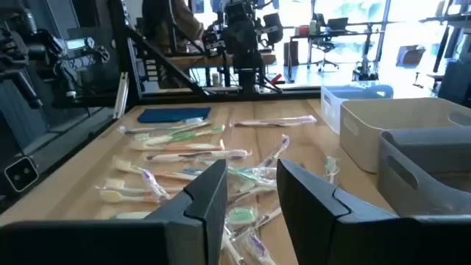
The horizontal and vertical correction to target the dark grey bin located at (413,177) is 183 mm to the right and 82 mm down.
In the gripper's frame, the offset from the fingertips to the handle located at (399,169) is 184 mm to the right, 85 mm down and 148 mm forward.
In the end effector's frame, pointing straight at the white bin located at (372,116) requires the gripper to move down.
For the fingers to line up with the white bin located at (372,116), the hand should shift 253 mm to the right.
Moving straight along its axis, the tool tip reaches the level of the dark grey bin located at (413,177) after 126 mm.
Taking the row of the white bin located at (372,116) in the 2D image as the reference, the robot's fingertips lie below it.
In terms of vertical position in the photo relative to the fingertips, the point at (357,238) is further down.
